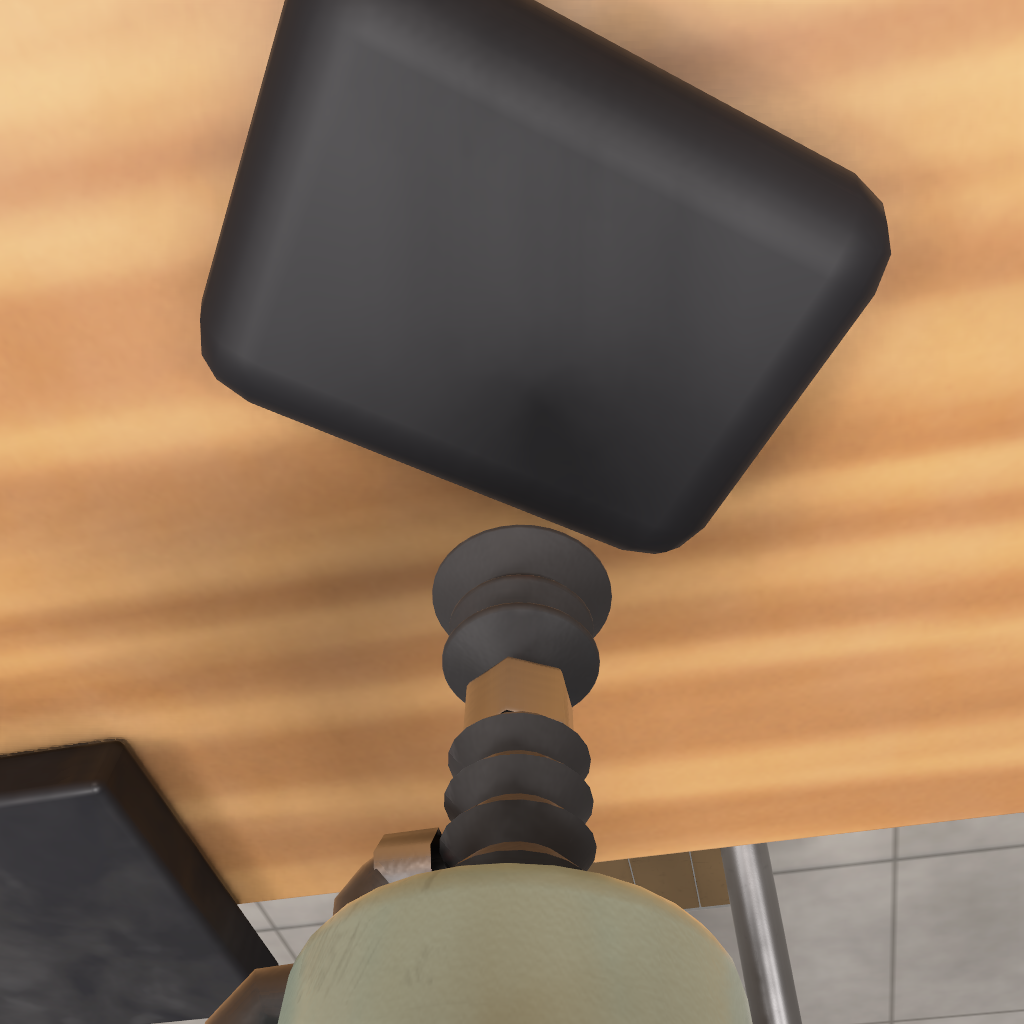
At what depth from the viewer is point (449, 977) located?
6.1cm

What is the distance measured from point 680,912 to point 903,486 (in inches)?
7.83

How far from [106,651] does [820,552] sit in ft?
0.726

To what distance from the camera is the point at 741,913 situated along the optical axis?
0.963m

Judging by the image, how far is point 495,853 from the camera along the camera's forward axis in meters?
0.082

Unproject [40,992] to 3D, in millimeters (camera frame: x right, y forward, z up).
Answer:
(-192, 363, -196)

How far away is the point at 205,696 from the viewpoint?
294 millimetres

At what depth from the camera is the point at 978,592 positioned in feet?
0.860

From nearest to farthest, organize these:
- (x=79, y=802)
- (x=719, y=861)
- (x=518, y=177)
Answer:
(x=518, y=177), (x=79, y=802), (x=719, y=861)

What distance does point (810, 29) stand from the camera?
18.0 centimetres

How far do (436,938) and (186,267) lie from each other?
0.186 m

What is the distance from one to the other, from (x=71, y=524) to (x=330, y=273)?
0.429 ft

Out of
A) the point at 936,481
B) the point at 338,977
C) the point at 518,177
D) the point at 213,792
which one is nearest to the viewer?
the point at 338,977

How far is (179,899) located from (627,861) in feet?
3.914

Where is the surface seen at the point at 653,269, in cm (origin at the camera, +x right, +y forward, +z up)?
(2.7, 17.3, 4.7)

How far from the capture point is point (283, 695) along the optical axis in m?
0.293

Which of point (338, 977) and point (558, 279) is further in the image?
point (558, 279)

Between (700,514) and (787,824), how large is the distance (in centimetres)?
17.2

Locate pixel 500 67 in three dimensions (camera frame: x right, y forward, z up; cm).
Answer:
(-0.2, 15.5, 7.7)

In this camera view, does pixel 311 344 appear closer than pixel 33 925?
Yes

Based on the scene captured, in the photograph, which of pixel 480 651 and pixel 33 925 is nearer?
pixel 480 651

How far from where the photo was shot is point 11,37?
0.184m

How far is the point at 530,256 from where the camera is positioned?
172 mm
